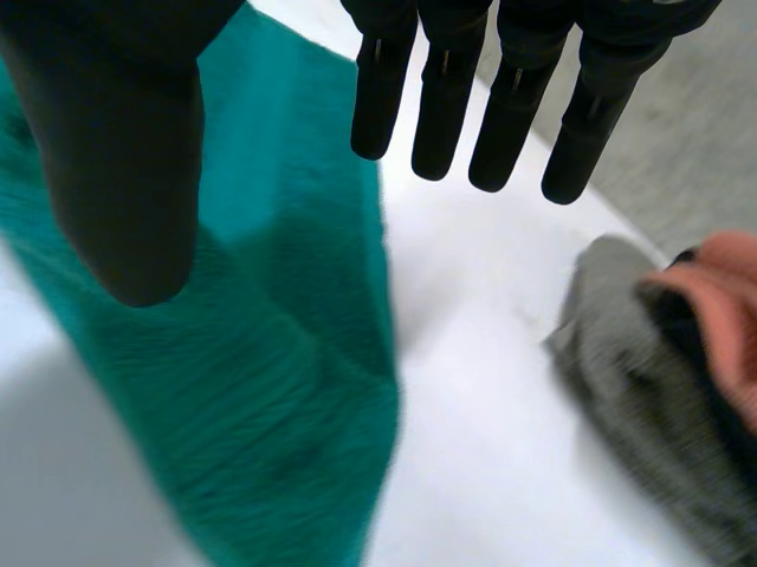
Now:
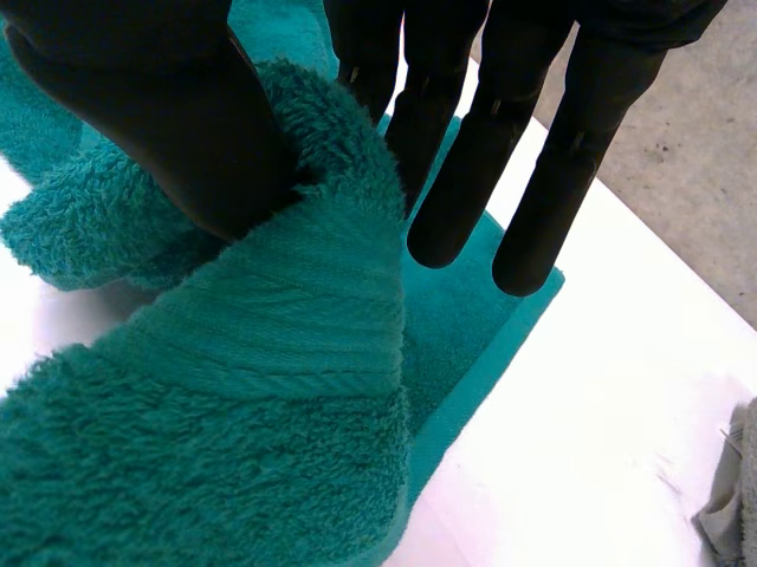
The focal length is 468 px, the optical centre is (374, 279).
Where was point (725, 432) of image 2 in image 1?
[571, 273]
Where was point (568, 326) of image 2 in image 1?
[431, 190]
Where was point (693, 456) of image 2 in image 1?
[545, 293]
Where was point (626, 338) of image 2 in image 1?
[486, 199]
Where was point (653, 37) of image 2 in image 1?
on the gripper
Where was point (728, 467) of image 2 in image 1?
[572, 299]
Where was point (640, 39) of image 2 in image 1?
on the gripper
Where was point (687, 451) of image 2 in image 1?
[540, 290]
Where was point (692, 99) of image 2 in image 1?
out of view
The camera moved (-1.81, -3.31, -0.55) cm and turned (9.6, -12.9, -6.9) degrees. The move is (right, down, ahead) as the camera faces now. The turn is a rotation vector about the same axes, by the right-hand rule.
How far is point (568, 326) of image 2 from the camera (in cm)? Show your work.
Match in image 1: (431, 190)
Lens distortion: small
Without the rotation = (431, 190) rotated by (-9.6, 12.9, 6.9) degrees = (547, 281)
Disparity in y = 281 - 326 = -45 px
Pixels from centre = 281 - 279 = 2 px
Depth = (focal length * move down - pixels from centre * move ahead) / disparity = (468 * (-3.31) - 2 * (-0.55)) / (-45) = (-1549.08 - (-1.1)) / (-45) = -1547.98 / (-45) = 34.4 cm
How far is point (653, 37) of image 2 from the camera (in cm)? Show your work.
Match in image 1: it moves with the camera, so can't triangulate
Estimated depth ~ 9.0 cm
